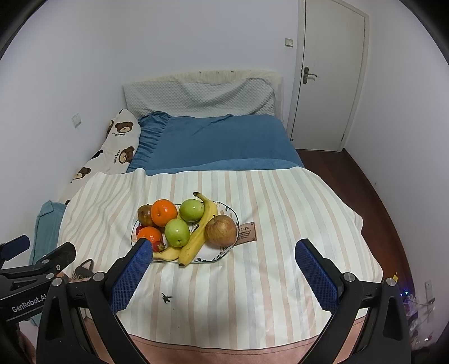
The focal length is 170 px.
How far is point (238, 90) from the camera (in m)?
1.41
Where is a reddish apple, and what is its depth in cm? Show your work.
Pixel: (221, 230)
Opposite edges: (221, 214), (221, 248)
Span in pixels = 248 - 214 = 34 px
Real span ~ 7.0 cm
Distance = focal length * real span / span in pixels = 170 * 7.0 / 34 = 35.0 cm
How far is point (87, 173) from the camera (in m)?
0.90
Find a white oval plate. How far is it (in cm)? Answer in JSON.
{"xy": [222, 252], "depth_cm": 35.3}
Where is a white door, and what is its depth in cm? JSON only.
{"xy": [328, 76], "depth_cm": 126.4}
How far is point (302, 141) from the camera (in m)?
1.90
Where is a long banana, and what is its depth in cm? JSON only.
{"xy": [201, 232], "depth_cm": 36.2}
